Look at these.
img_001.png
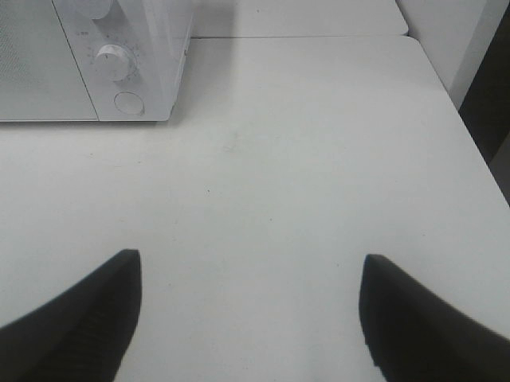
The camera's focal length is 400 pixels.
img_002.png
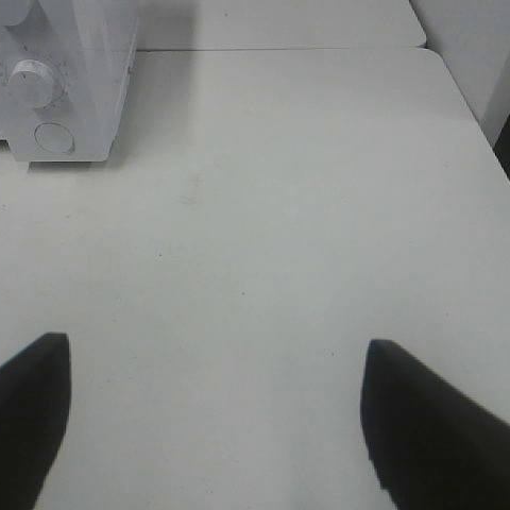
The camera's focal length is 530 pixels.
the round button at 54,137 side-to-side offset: 148 millimeters to the left
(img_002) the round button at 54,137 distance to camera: 493 millimeters
